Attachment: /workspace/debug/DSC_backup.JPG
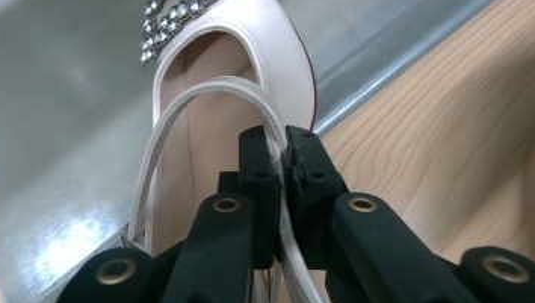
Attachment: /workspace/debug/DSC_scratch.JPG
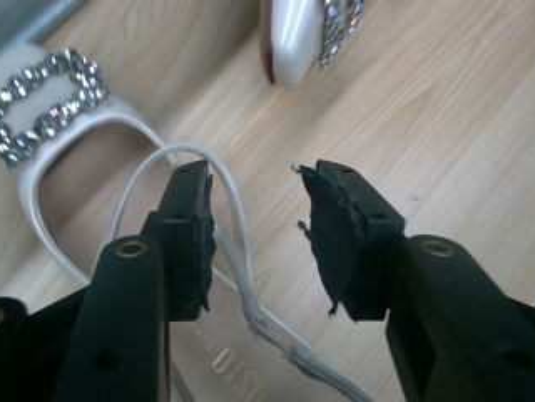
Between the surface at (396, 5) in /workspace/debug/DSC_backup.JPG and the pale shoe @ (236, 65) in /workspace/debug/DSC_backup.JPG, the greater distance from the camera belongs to the surface at (396, 5) in /workspace/debug/DSC_backup.JPG.
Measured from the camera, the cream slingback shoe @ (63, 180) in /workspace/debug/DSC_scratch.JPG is 0.186 m away.
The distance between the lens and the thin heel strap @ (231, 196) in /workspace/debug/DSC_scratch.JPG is 0.198 m.
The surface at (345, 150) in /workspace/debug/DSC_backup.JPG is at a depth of 0.189 m.
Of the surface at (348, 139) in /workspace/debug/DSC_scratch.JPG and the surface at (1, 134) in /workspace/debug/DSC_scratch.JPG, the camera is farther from the surface at (348, 139) in /workspace/debug/DSC_scratch.JPG.
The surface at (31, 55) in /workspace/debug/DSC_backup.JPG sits 0.215 m from the camera.
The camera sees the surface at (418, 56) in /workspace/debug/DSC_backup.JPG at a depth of 0.199 m.
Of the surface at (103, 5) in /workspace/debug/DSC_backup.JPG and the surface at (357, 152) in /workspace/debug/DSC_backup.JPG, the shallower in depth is the surface at (357, 152) in /workspace/debug/DSC_backup.JPG.
